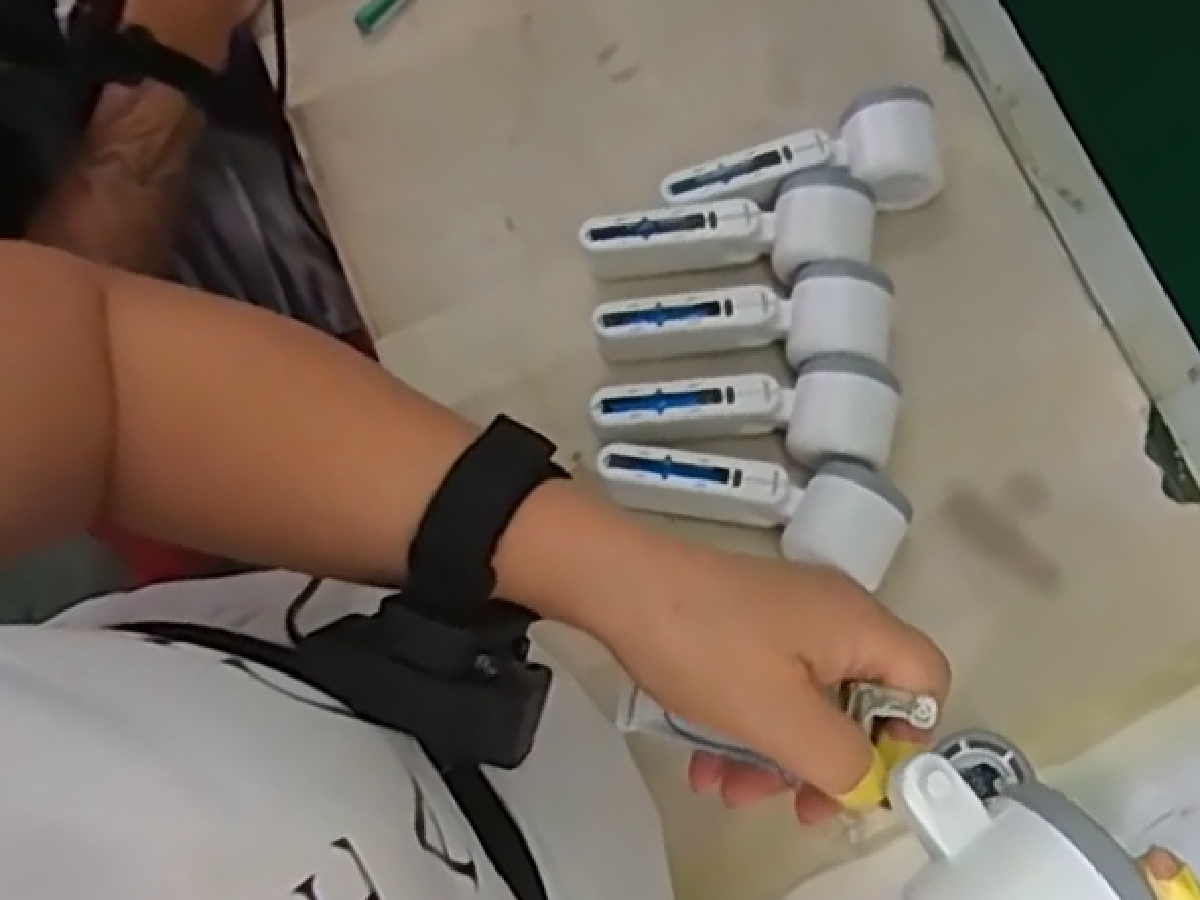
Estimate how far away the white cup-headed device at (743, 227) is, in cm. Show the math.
Endpoints: (587, 262), (874, 203)
True size ~ 17.2 cm
Size in the image = sqrt((874 - 587)**2 + (262 - 203)**2) = 293 px
Focal length ~ 1130 px
Distance from the camera = focal length * true size / size in the image = 1130 * 17.2 / 293 = 66.3 cm
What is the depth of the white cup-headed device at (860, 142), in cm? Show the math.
Endpoints: (662, 180), (944, 178)
True size ~ 16.7 cm
Size in the image = sqrt((944 - 662)**2 + (180 - 178)**2) = 282 px
Distance from the camera = focal length * true size / size in the image = 1130 * 16.7 / 282 = 66.9 cm
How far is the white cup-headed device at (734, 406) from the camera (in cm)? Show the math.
Endpoints: (592, 398), (899, 412)
True size ~ 17.4 cm
Size in the image = sqrt((899 - 592)**2 + (412 - 398)**2) = 307 px
Distance from the camera = focal length * true size / size in the image = 1130 * 17.4 / 307 = 64.0 cm
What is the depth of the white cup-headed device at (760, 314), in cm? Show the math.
Endpoints: (594, 326), (893, 309)
True size ~ 17.4 cm
Size in the image = sqrt((893 - 594)**2 + (326 - 309)**2) = 299 px
Distance from the camera = focal length * true size / size in the image = 1130 * 17.4 / 299 = 65.8 cm
